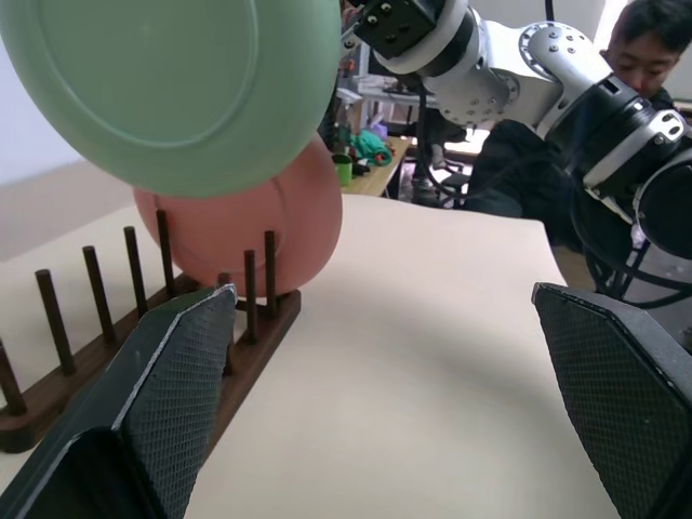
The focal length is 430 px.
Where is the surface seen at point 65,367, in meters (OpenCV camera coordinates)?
(-0.190, 0.071, 0.285)

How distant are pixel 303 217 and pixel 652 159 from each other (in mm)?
236

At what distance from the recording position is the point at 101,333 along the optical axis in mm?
344

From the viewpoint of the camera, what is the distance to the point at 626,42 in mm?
905

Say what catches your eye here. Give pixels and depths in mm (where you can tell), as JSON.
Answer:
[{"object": "pink plate", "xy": [269, 227], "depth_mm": 341}, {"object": "green plate", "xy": [173, 85]}]

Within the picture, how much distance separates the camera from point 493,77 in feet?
0.928

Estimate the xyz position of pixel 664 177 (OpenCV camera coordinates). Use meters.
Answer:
(0.188, -0.050, 0.248)

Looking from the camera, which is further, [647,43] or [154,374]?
[647,43]

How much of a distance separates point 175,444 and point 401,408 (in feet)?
0.830

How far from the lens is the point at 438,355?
355 millimetres

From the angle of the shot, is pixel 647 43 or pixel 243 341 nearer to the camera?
pixel 243 341

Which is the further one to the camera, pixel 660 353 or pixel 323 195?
pixel 323 195

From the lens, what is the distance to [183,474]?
69mm

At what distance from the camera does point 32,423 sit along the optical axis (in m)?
0.253

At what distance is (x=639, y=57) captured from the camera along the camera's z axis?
0.903 metres

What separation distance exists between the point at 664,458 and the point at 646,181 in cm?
26.0

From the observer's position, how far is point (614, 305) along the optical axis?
7.7 cm

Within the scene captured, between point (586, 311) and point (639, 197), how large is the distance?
22.8cm
